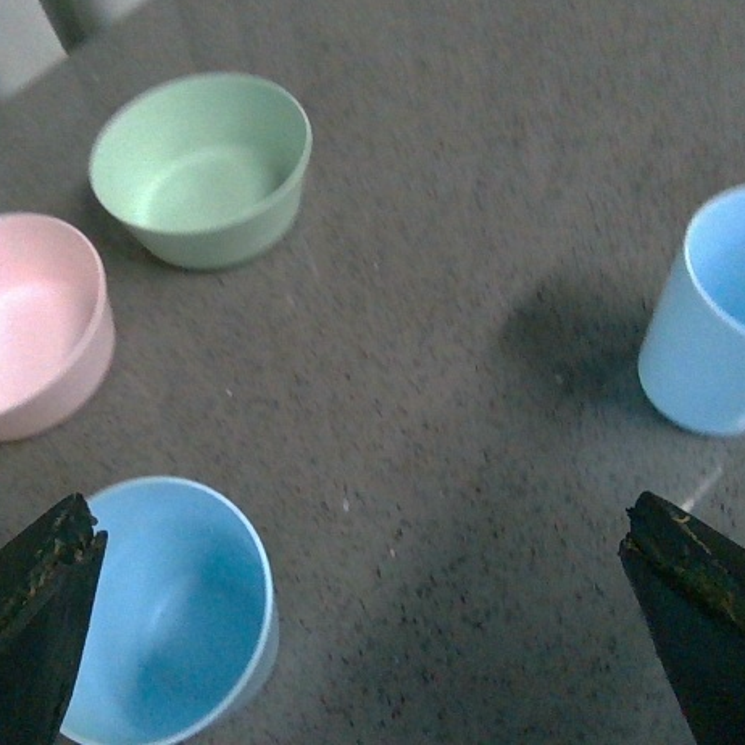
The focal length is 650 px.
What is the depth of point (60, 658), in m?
0.089
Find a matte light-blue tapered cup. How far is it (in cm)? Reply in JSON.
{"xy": [723, 357], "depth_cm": 22.3}
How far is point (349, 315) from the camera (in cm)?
32.8
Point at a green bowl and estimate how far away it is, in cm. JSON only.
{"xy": [200, 160], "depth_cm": 39.6}
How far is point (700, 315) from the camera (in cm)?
22.2
